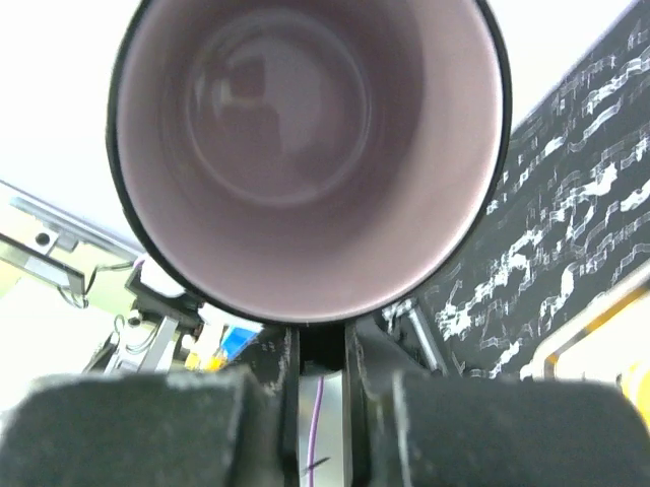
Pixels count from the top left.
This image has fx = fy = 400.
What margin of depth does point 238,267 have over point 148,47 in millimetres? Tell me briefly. Looks like 25 mm.
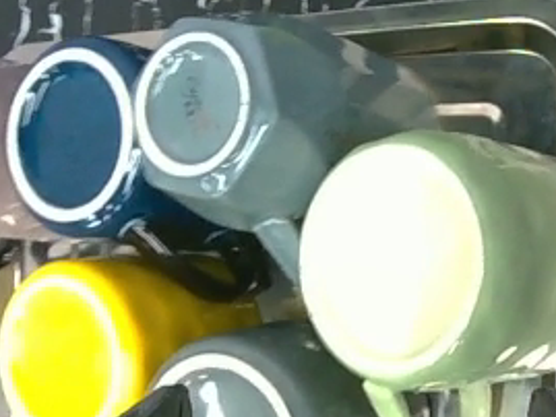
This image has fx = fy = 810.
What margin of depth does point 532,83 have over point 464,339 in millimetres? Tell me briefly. Looks like 93 mm.
